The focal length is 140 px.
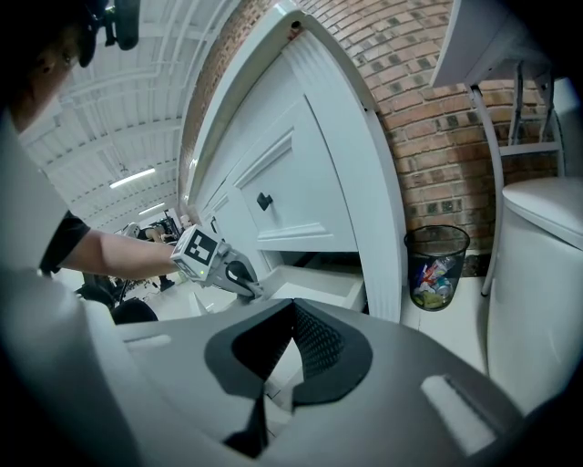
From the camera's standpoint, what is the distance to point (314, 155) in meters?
0.16

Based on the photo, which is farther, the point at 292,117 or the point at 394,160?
the point at 394,160

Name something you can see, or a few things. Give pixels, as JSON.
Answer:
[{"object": "wire waste bin", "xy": [435, 255]}, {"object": "brick wall", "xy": [428, 82]}]

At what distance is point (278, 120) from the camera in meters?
0.17

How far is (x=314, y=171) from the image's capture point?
172mm

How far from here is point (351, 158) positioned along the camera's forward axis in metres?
0.13

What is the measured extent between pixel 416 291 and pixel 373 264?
481mm

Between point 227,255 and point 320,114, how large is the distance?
303 mm

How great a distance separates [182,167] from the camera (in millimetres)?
2477

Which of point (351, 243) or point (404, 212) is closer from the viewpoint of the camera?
point (351, 243)

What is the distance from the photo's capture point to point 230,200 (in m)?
0.37

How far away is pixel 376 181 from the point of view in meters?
0.13

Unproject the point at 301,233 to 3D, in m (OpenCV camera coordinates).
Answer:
(0.015, 0.003, 0.236)

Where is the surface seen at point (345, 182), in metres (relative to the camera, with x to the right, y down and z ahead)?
(0.061, -0.057, 0.150)

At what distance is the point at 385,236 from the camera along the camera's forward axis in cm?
14.4

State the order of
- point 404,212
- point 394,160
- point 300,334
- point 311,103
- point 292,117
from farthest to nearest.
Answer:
point 404,212 → point 394,160 → point 292,117 → point 311,103 → point 300,334

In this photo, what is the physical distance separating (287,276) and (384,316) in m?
0.27

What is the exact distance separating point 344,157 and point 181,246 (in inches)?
11.08
